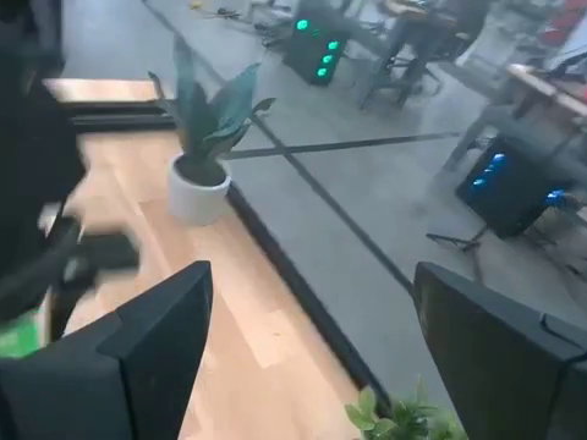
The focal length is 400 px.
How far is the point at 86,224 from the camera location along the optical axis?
536 millimetres

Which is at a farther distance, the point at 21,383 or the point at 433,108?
the point at 433,108

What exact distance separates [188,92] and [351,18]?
11.348 ft

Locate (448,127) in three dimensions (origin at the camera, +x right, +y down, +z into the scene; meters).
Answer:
(1.542, -0.924, 4.037)

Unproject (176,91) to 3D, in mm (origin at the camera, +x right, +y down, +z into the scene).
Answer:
(-159, -175, 529)

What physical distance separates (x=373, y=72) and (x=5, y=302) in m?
3.882

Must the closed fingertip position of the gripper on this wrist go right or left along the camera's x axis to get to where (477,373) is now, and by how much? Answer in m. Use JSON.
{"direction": "right", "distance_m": 0.032}

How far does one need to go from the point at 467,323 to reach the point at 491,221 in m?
3.166

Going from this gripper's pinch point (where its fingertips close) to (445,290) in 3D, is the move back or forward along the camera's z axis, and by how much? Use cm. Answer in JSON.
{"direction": "back", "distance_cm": 1.9}

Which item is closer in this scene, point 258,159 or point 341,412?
point 341,412

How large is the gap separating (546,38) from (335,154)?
264.2 centimetres

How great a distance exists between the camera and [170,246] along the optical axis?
563mm

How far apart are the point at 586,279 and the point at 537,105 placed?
1322 millimetres

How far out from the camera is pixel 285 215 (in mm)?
2191

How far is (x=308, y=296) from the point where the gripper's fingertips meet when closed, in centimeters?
46.8

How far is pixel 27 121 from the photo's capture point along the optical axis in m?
0.168

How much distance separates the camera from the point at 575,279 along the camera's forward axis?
285.6cm

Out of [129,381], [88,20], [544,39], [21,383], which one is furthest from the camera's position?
[544,39]

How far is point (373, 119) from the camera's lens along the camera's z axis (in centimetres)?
359.7

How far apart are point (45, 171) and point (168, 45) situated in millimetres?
3390

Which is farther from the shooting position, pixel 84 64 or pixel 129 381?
pixel 84 64

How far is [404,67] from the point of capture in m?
3.988

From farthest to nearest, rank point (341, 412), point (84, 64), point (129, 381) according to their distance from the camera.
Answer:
point (84, 64), point (341, 412), point (129, 381)

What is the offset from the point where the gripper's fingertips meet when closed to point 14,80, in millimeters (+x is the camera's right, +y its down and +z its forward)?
(-123, -78, 50)

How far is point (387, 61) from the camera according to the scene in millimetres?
3642

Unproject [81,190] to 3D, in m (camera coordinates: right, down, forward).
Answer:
(-0.320, -0.045, 0.578)

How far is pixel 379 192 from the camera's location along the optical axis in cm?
272.6
